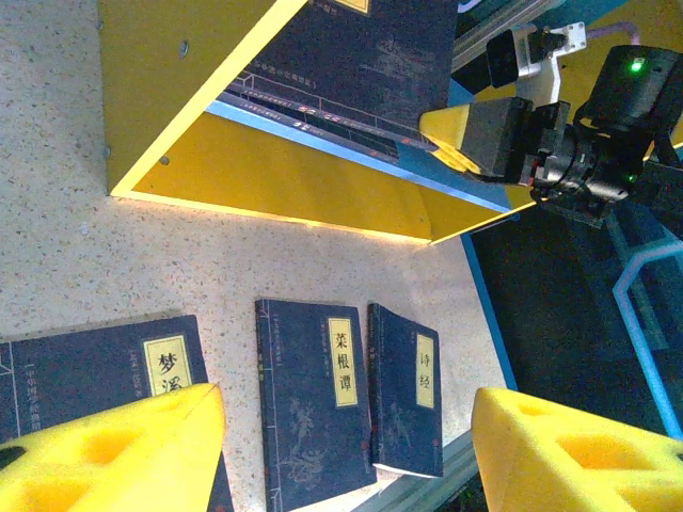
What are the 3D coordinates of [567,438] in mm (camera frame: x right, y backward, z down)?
(37, -68, 30)

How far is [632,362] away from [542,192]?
489 mm

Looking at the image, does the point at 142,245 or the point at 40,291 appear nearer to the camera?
the point at 40,291

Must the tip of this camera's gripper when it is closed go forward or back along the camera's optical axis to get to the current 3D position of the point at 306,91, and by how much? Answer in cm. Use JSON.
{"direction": "forward", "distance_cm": 18.7}

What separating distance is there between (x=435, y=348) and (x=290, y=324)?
0.252 metres

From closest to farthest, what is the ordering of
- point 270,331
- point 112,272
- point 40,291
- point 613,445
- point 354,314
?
point 613,445 → point 40,291 → point 112,272 → point 270,331 → point 354,314

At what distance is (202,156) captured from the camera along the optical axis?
397mm

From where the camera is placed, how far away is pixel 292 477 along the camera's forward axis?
0.359m

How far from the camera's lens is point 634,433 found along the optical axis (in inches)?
2.64

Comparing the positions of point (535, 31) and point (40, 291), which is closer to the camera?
point (40, 291)

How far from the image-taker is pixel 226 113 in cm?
26.4

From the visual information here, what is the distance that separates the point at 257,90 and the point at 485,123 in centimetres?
17.6

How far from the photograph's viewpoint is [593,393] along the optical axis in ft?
2.318

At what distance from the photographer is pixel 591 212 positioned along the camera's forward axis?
0.364 meters

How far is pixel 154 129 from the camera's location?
28.0 cm

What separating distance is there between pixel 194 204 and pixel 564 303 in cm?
65.9

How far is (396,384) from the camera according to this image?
49.5 centimetres

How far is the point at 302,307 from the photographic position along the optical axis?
43.0 cm

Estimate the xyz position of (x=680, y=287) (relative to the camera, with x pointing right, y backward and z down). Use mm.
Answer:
(521, -631, 49)

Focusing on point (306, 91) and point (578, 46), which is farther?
point (578, 46)

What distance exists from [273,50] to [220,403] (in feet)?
0.783

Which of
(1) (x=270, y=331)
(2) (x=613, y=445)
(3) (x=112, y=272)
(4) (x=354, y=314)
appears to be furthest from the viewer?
(4) (x=354, y=314)

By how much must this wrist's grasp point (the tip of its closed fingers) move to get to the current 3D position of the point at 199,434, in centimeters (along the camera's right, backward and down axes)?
(-2.9, 1.4, 0.0)

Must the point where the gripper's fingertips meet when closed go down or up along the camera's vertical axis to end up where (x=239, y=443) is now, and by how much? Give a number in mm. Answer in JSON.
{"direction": "down", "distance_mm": 122}

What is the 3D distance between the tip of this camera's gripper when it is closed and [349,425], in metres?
0.358

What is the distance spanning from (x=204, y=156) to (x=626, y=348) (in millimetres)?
707

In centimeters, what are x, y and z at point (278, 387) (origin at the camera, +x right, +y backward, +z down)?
(-5.8, -37.9, 12.1)
